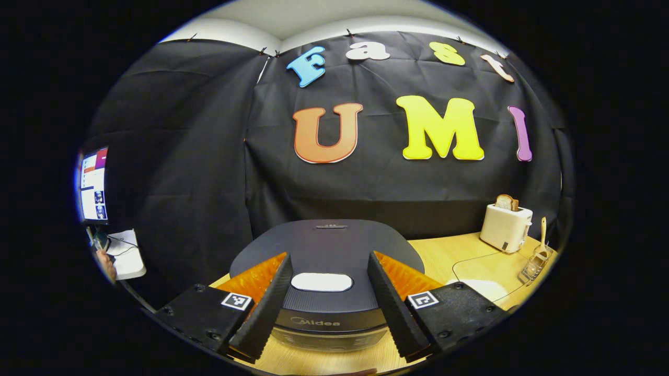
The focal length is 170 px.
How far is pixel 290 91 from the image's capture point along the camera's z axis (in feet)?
2.372

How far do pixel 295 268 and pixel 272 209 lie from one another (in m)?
0.649

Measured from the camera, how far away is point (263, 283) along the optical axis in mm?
90

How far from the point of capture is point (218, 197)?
0.626 m

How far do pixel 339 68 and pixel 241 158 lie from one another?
720mm

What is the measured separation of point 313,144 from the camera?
2.124 feet

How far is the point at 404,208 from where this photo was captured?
54.5 cm

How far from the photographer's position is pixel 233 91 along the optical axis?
63.2 cm

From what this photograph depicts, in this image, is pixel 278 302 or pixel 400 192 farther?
pixel 400 192

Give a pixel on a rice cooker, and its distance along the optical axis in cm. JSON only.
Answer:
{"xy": [327, 261], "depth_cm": 15.7}

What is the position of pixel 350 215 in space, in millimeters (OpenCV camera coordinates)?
(63, 111, 605)

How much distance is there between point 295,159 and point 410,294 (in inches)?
26.07

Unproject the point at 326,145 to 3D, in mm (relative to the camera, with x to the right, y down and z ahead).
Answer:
(-28, -196, 631)

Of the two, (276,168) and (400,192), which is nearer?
(400,192)

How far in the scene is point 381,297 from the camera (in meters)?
0.089

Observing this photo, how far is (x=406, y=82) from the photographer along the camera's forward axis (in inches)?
19.58

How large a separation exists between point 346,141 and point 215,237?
0.757 meters

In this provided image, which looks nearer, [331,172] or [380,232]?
[380,232]
